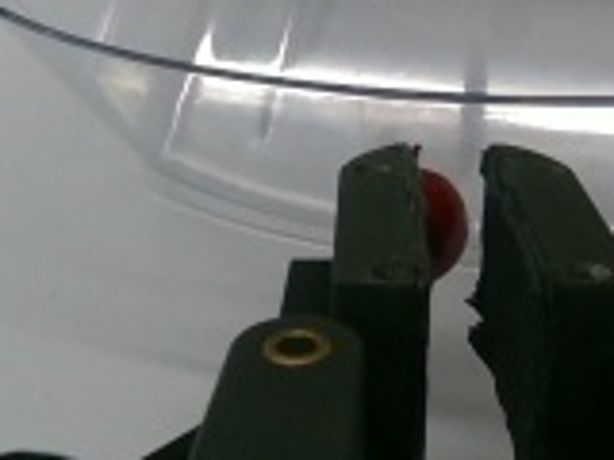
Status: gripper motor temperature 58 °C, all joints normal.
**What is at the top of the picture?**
A clear plastic container

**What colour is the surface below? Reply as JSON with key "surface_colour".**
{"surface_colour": "light grey"}

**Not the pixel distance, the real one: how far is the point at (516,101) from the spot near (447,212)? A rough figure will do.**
6cm

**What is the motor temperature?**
The gripper motor temperature is 58 °C.

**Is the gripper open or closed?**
Partly open

